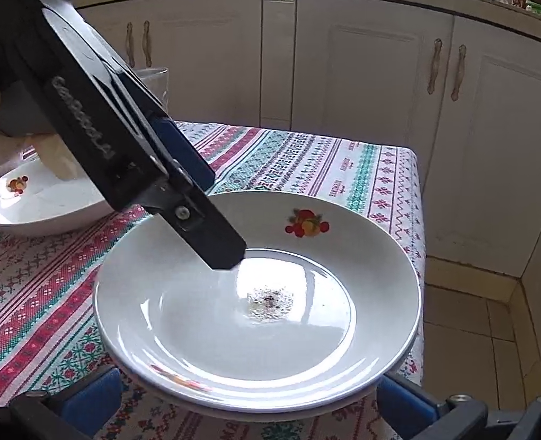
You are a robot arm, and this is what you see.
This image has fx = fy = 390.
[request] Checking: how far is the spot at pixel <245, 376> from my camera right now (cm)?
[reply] 16.6 cm
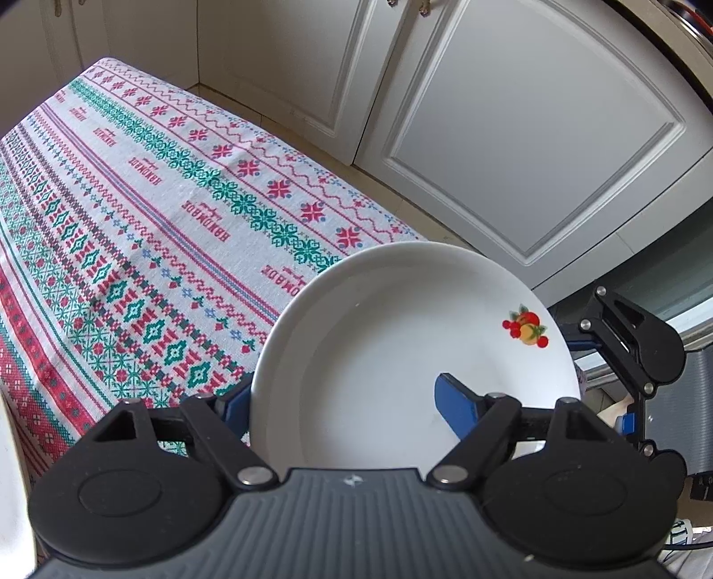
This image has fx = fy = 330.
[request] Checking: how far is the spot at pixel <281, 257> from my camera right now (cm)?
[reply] 18.8 cm
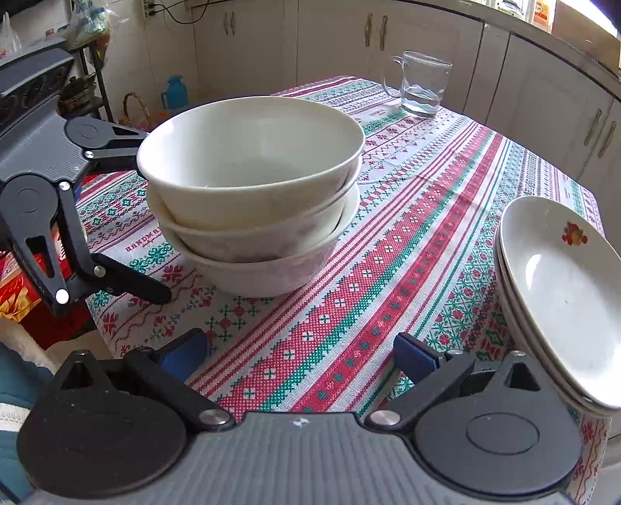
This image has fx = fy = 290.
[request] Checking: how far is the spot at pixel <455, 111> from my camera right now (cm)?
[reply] 78.6 cm
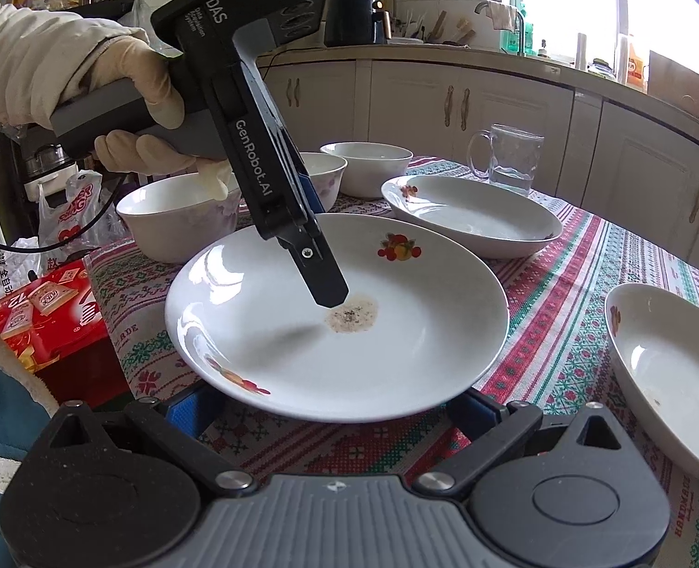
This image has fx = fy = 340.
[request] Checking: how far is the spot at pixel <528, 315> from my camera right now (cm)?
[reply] 21.3 cm
